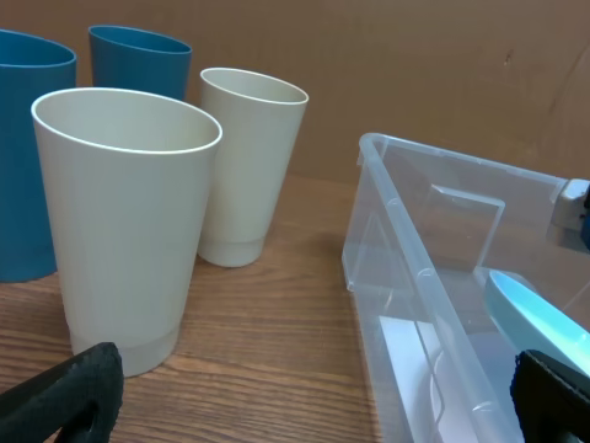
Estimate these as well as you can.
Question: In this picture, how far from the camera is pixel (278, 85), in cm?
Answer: Maybe 36.2 centimetres.

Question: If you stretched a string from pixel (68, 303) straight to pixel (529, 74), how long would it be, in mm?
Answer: Best guess: 610 millimetres.

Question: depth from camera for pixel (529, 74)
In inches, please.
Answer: It's roughly 21.3 inches from the lens.

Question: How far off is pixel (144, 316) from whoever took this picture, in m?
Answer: Roughly 0.246 metres from the viewpoint.

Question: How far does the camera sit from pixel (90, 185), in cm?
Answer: Looks like 19.0 centimetres.

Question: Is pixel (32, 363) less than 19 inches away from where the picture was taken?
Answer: Yes.

